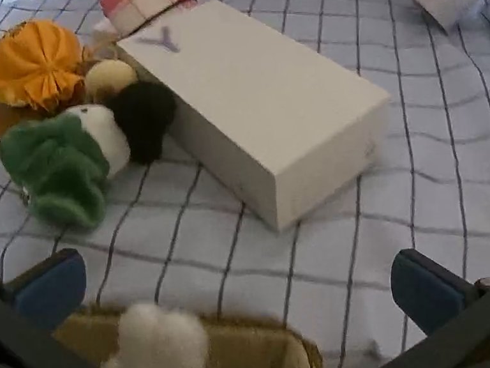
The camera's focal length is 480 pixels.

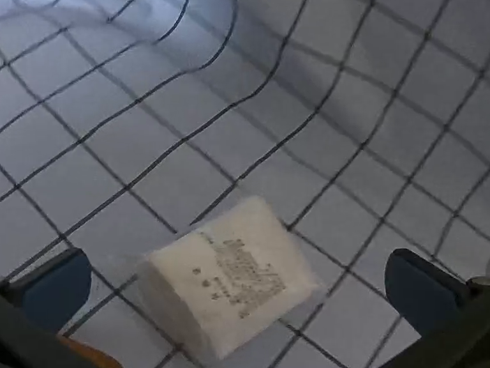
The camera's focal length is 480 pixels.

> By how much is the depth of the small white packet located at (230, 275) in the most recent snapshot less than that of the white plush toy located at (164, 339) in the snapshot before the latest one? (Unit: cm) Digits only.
4.0
